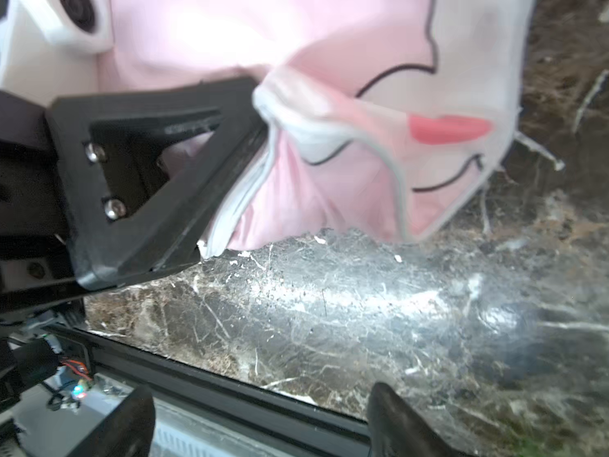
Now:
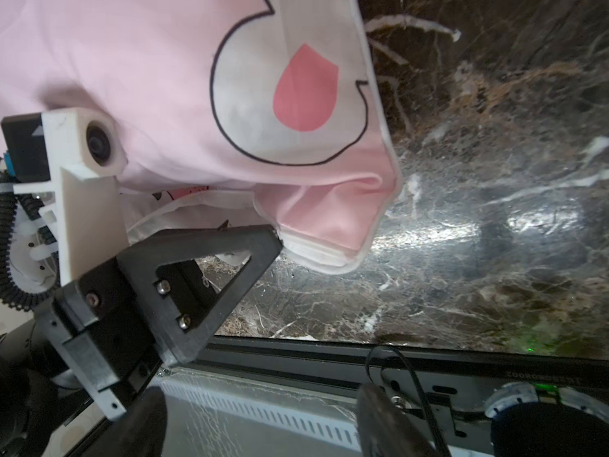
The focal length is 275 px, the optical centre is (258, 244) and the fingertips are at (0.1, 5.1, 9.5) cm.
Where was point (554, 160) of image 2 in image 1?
out of view
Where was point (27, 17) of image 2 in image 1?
out of view
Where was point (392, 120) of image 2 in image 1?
[471, 217]
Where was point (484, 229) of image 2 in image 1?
[533, 346]
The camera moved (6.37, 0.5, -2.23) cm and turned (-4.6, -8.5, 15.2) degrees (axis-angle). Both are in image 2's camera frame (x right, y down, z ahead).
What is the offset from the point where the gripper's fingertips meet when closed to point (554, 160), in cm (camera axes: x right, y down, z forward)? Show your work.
Same point in image 1: out of view, so can't triangulate
Depth ≈ 14.0 cm
Right of the camera ≈ 15.1 cm
Down from the camera ≈ -4.0 cm
Offset = (right, down, depth) - fingertips = (15.1, -4.0, 14.0) - (0.1, 5.1, 9.5) = (15.0, -9.1, 4.5) cm
Between the fingers? no
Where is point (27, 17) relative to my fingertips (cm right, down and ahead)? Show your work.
Same point in image 1: out of view, so can't triangulate
Depth ≈ 13.5 cm
Right of the camera ≈ -11.4 cm
Down from the camera ≈ -10.4 cm
Offset = (right, down, depth) - fingertips = (-11.4, -10.4, 13.5) - (0.1, 5.1, 9.5) = (-11.5, -15.5, 4.0) cm
Between the fingers? no
